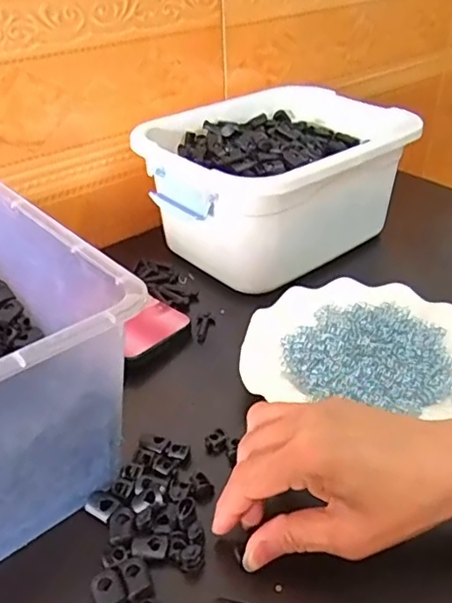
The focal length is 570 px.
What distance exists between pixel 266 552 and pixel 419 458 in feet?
0.312

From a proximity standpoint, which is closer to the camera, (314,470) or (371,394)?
(314,470)

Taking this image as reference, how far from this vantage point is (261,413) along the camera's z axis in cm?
33.5

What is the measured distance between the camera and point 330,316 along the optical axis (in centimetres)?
47.3

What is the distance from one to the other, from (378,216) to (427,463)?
1.204 ft

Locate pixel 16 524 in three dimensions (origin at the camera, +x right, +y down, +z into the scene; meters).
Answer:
(-0.116, 0.123, 0.318)

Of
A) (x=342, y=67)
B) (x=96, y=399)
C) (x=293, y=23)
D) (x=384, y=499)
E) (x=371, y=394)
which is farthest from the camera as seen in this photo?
(x=342, y=67)

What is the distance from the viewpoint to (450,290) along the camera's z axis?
1.992 ft

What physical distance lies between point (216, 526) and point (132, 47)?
0.435 meters

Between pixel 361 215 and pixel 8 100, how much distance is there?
334 mm

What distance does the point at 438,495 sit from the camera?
275 millimetres

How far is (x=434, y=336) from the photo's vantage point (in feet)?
1.450

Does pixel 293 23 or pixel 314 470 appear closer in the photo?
pixel 314 470

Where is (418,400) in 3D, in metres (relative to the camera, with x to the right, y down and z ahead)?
(0.136, 0.070, 0.396)

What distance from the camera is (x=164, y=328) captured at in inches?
18.57

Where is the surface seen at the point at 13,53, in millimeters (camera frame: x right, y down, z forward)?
(-171, -199, 480)

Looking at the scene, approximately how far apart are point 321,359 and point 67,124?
31.4 cm

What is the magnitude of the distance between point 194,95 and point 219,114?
3.8 centimetres

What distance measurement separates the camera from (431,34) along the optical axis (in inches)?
32.15

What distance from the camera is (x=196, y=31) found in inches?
23.06

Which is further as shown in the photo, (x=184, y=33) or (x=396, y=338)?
(x=184, y=33)

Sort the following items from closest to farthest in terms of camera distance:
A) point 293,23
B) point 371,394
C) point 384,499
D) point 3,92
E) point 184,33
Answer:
point 384,499 < point 371,394 < point 3,92 < point 184,33 < point 293,23

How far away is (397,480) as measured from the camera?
0.277 meters
